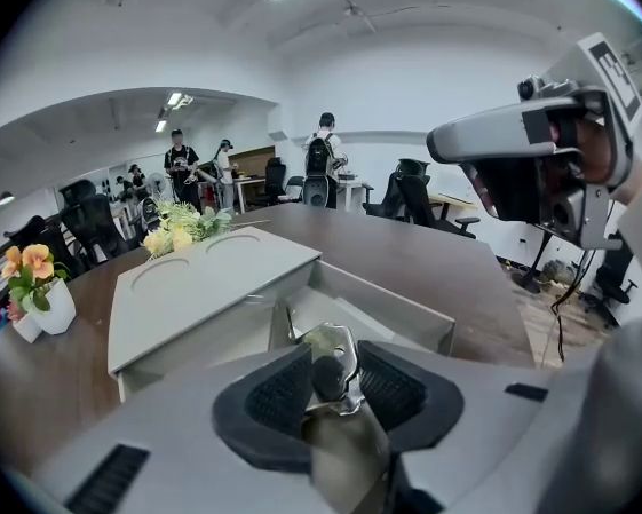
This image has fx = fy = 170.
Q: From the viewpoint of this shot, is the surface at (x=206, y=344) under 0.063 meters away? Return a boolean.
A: False
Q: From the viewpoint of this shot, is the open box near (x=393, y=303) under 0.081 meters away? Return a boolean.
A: False
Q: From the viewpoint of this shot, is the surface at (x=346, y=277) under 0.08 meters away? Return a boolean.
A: False
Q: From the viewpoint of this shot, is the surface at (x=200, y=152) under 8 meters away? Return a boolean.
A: True
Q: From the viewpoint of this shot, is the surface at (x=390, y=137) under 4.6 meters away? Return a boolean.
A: True
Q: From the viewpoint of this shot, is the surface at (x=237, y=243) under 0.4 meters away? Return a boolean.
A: True
